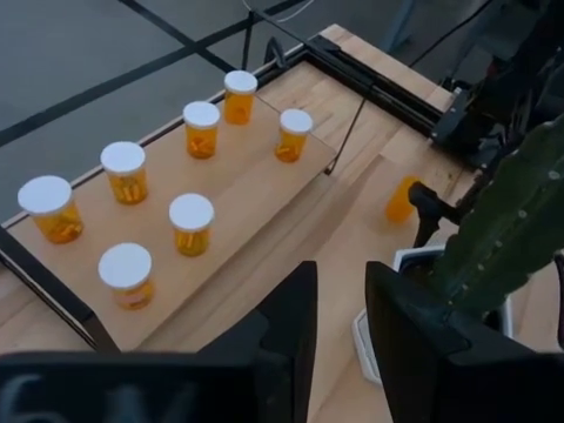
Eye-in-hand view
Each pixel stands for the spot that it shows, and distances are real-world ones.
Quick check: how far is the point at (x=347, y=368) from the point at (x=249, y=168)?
29.1 cm
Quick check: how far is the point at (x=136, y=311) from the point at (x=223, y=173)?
21.2 cm
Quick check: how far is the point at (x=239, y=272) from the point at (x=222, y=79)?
178.4 cm
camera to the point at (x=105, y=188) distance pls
47.9 cm
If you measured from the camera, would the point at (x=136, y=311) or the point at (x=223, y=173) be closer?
the point at (x=136, y=311)
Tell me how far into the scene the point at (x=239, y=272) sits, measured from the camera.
49.4 cm
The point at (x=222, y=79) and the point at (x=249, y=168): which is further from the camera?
the point at (x=222, y=79)
